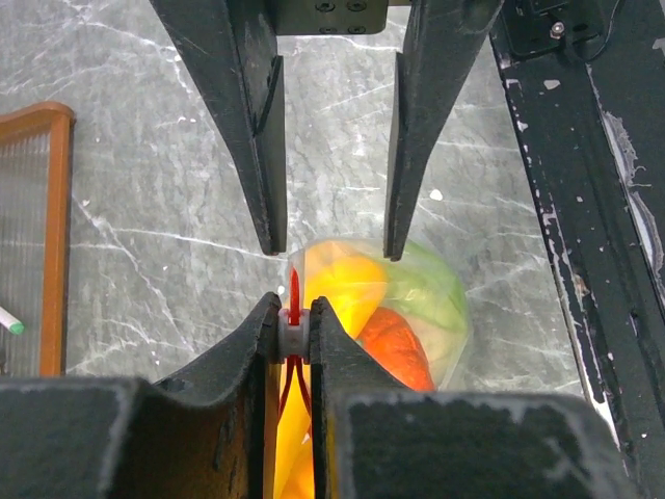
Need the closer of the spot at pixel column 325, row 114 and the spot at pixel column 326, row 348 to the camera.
spot at pixel column 326, row 348

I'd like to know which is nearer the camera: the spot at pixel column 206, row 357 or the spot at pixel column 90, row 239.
spot at pixel column 206, row 357

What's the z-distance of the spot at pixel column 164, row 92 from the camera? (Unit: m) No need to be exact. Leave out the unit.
0.50

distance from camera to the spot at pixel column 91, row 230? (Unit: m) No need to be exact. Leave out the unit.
0.49

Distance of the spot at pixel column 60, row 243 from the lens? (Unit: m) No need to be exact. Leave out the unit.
0.48

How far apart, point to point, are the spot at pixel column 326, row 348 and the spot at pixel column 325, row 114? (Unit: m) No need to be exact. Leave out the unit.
0.37

